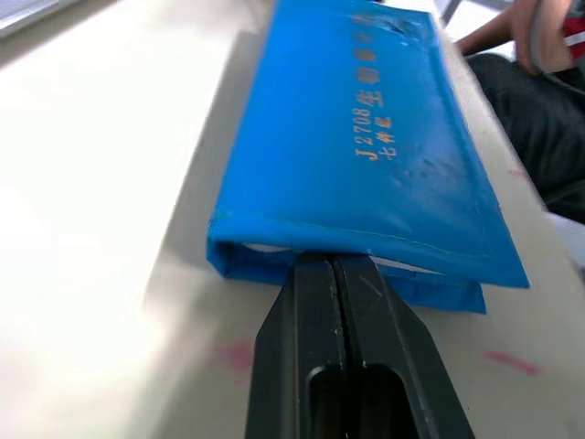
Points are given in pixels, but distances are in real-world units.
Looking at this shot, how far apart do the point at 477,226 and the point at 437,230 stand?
0.56 inches

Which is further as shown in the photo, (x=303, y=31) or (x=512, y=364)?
(x=303, y=31)

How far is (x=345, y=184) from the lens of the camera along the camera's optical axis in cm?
9.8

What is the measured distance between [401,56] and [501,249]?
0.326 feet

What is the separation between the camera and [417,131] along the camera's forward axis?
12.1 centimetres

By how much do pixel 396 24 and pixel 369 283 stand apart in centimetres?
15.4

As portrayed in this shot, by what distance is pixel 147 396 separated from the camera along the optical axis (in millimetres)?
78

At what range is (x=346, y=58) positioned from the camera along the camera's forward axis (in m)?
0.145

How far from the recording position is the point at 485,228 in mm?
98

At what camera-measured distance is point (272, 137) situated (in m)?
0.109

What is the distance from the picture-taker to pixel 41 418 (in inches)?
2.79

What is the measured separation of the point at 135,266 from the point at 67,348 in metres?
0.025

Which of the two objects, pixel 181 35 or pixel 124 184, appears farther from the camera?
pixel 181 35

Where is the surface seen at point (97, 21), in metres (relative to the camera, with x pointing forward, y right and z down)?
(0.175, -0.097, -0.097)

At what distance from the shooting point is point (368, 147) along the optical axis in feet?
0.362

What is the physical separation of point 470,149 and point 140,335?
0.116 meters

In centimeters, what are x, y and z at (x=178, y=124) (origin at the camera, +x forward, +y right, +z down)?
(14.0, -4.5, -3.7)

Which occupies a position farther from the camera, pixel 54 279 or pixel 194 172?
pixel 194 172

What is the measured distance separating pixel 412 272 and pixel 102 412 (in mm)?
80

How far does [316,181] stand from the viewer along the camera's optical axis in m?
0.097

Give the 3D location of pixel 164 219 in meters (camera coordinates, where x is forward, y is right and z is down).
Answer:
(0.109, -0.039, 0.000)

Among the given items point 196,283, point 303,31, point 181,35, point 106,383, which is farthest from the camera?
point 181,35

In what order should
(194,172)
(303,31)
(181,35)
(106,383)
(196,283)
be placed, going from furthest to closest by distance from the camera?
(181,35)
(303,31)
(194,172)
(196,283)
(106,383)
